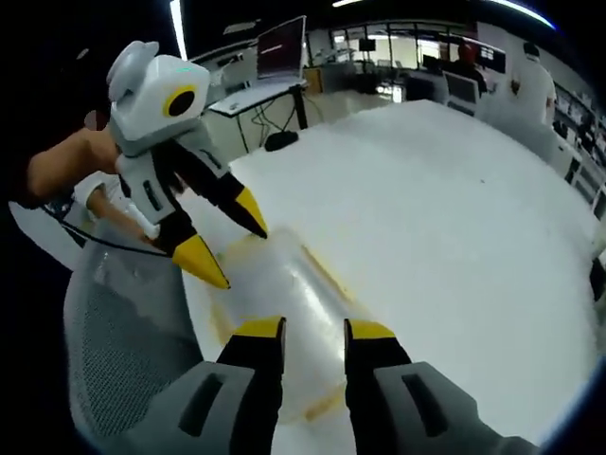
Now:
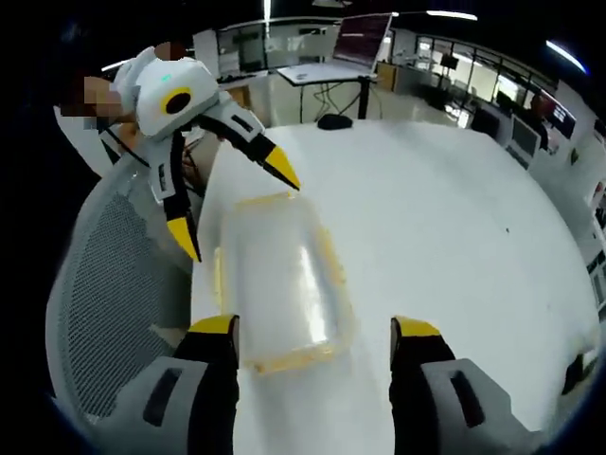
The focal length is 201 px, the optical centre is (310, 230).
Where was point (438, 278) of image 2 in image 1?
[442, 255]
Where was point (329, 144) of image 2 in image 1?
[283, 164]
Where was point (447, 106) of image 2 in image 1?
[378, 88]
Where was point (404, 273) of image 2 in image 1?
[409, 264]
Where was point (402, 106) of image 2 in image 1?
[336, 103]
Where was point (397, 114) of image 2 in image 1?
[335, 112]
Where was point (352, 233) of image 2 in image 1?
[342, 246]
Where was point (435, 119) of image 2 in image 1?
[371, 104]
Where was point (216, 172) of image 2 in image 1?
hidden
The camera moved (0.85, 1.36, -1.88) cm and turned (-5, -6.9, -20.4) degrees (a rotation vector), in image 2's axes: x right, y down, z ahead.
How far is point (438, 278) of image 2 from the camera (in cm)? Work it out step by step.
Same point in image 1: (442, 255)
Lens distortion: too large to triangulate
Depth by eye ≈ 22.9 cm
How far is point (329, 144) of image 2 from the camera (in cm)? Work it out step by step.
Same point in image 1: (283, 164)
Lens distortion: too large to triangulate
Depth by eye ≈ 44.3 cm
